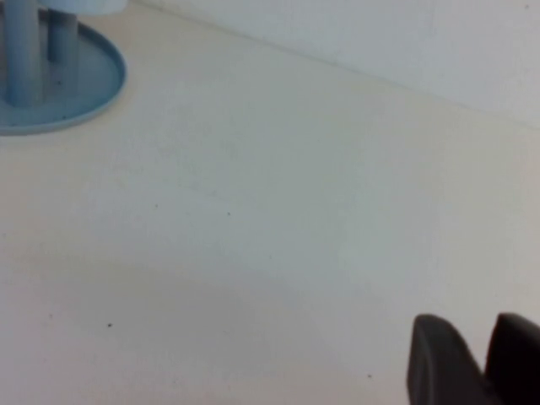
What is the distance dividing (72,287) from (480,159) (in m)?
0.38

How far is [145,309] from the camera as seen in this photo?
274 millimetres

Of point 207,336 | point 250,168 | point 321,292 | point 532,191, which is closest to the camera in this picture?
point 207,336

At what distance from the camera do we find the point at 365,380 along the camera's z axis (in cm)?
28.2

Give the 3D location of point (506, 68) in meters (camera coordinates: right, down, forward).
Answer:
(0.242, -0.147, 0.525)

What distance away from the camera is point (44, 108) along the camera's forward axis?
36.5 cm

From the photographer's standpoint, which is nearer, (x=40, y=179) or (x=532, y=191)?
(x=40, y=179)

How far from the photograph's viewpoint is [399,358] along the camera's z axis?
299 millimetres

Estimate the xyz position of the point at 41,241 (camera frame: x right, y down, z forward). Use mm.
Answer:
(-126, 16, 286)

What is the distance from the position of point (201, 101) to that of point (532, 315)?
0.976 feet

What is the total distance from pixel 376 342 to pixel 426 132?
0.854 ft

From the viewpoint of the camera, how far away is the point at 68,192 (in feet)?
1.04

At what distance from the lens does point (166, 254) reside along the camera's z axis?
11.97 inches

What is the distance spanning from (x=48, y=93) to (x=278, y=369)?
260 millimetres

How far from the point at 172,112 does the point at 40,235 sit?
157 millimetres

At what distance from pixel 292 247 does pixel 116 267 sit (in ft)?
0.37

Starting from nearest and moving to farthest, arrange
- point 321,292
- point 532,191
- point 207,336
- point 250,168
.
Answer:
point 207,336, point 321,292, point 250,168, point 532,191

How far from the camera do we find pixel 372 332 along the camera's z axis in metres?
0.31

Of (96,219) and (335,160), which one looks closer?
(96,219)

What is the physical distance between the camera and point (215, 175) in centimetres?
36.6

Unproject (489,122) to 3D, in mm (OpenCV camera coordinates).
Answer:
(233, -96, 543)

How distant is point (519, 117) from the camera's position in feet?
1.84

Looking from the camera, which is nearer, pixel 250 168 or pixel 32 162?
pixel 32 162
